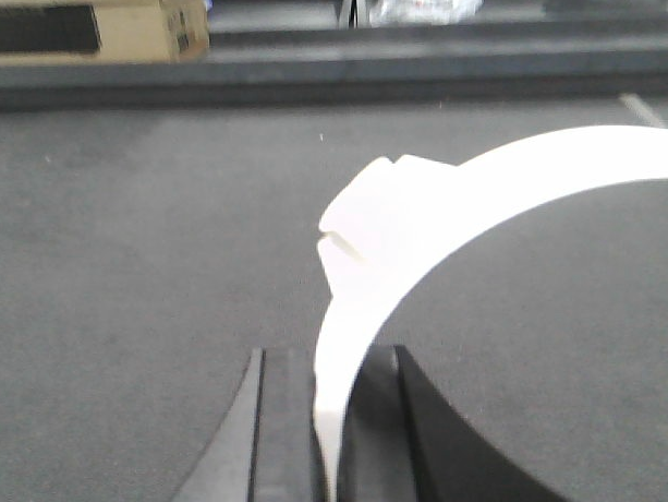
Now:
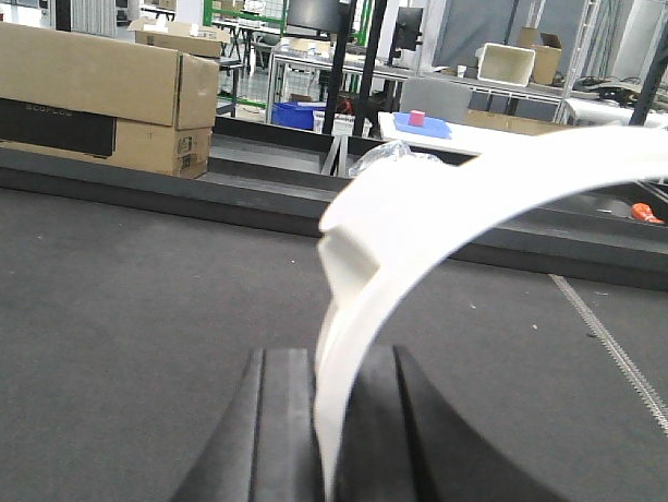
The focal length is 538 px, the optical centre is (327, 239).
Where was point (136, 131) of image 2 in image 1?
[119, 17]
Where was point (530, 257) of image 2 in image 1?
[595, 79]
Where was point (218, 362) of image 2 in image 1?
[258, 265]
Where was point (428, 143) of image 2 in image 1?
out of view
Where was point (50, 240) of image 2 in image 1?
[59, 160]
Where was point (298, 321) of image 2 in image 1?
hidden
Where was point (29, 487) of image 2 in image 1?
[84, 431]
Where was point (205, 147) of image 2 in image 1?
[201, 20]
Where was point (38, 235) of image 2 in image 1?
[45, 156]
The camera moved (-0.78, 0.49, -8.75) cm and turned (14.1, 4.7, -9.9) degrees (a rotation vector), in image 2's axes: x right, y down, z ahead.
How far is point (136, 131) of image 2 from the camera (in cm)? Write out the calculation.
In image 1: (119, 17)
Lens distortion: small
Without the rotation = (119, 17) rotated by (-14.1, -4.7, 9.9) degrees = (113, 121)
Parallax in x = 113 − 136 = -23 px
Pixels from centre = 113 − 327 = -214 px
Depth = (focal length × move right − pixels from centre × move ahead) ÷ parallax = (538 × (-0.78) − (-214) × (-8.75)) ÷ (-23) = (-419.64 − 1872.5) ÷ (-23) = -2292.14 ÷ (-23) = 99.7 cm
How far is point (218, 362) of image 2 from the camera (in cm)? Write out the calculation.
In image 1: (258, 265)
Lens distortion: small
Without the rotation = (258, 265) rotated by (-14.1, -4.7, 9.9) degrees = (193, 386)
Parallax in x = 193 − 218 = -25 px
Pixels from centre = 193 − 327 = -134 px
Depth = (focal length × move right − pixels from centre × move ahead) ÷ parallax = (538 × (-0.78) − (-134) × (-8.75)) ÷ (-25) = (-419.64 − 1172.5) ÷ (-25) = -1592.14 ÷ (-25) = 63.7 cm
